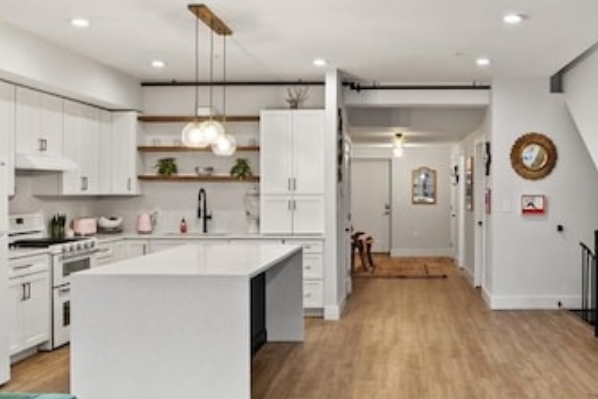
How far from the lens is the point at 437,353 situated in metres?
4.81

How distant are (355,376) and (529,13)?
2899mm

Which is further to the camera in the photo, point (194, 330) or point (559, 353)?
point (559, 353)

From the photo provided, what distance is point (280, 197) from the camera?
6.54m

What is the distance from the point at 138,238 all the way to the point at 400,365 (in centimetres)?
339

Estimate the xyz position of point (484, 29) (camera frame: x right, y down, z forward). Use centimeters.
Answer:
(146, -134, 451)

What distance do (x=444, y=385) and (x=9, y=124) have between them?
412 centimetres

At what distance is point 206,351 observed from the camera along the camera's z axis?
142 inches

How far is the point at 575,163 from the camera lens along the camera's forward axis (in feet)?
20.6

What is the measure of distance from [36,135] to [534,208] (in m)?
5.01

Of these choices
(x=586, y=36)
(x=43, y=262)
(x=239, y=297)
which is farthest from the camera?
(x=43, y=262)

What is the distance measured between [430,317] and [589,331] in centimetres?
162

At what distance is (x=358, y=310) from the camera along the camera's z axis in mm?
6718

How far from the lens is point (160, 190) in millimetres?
7261

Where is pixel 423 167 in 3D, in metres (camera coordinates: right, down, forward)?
(2.68, -0.69, 12.41)

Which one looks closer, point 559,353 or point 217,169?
point 559,353

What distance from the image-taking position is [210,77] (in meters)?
6.88

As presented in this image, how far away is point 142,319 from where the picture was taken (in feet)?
12.0

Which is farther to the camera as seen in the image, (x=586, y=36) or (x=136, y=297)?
(x=586, y=36)

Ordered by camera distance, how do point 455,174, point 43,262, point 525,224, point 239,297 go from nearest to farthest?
point 239,297 → point 43,262 → point 525,224 → point 455,174

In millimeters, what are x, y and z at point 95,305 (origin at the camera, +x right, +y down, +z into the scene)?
(-1172, 622, 3708)

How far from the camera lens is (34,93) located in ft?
18.5

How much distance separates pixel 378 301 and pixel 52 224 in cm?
366
